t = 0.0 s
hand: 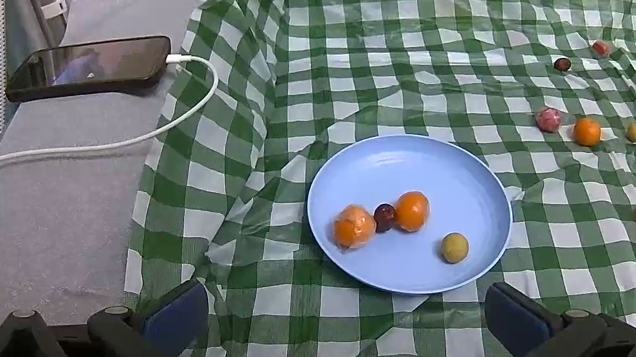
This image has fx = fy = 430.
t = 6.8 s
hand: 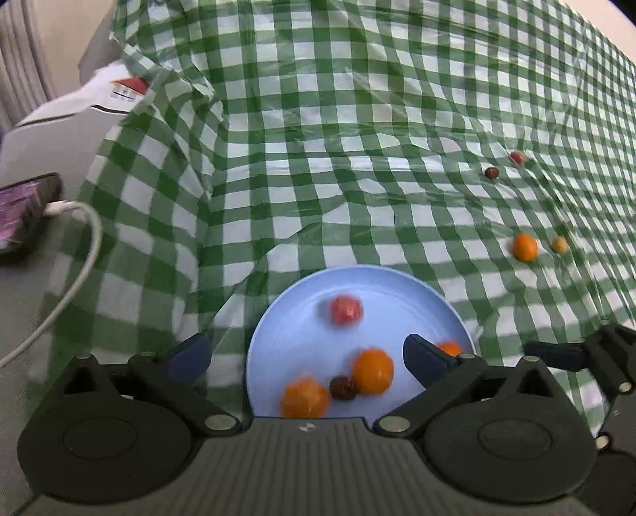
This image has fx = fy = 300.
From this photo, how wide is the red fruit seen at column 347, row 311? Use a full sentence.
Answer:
The red fruit seen at column 347, row 311 is roughly 31 millimeters across.
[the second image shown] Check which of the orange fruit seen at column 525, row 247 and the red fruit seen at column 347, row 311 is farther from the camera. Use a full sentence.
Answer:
Ranking the orange fruit seen at column 525, row 247 and the red fruit seen at column 347, row 311 by depth, the farther comes out as the orange fruit.
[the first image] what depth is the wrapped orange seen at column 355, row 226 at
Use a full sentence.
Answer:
The depth of the wrapped orange seen at column 355, row 226 is 381 millimeters.
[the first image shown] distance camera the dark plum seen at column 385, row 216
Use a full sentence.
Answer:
The range from the camera to the dark plum seen at column 385, row 216 is 397 millimeters.
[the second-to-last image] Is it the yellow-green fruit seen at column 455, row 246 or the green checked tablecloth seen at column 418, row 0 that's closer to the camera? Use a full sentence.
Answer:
Comparing the yellow-green fruit seen at column 455, row 246 and the green checked tablecloth seen at column 418, row 0, the smaller distance from the camera belongs to the yellow-green fruit.
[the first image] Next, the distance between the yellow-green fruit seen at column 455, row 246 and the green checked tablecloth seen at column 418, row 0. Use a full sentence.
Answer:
The real-world distance between the yellow-green fruit seen at column 455, row 246 and the green checked tablecloth seen at column 418, row 0 is approximately 460 millimeters.
